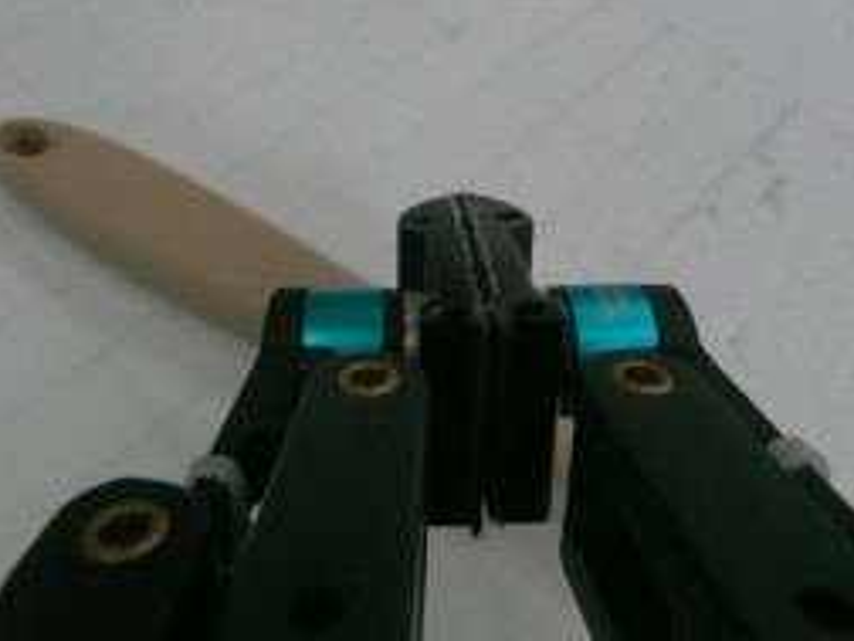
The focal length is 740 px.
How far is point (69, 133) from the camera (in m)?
0.168
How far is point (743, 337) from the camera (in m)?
0.150
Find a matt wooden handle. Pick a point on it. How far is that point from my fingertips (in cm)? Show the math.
Where the fingertips would meet: pixel (440, 275), depth ≈ 11.2 cm
Matt wooden handle: pixel (130, 208), depth ≈ 15.5 cm
Ahead = object depth − fingertip depth = 15.5 − 11.2 = 4.3 cm
Right of the fingertips ≈ -6.2 cm
Down from the fingertips ≈ -1.2 cm
Straight-line distance = √(ahead² + right² + down²) = √(4.3² + (-6.2)² + (-1.2)²) = 7.6 cm
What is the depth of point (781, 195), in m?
0.171
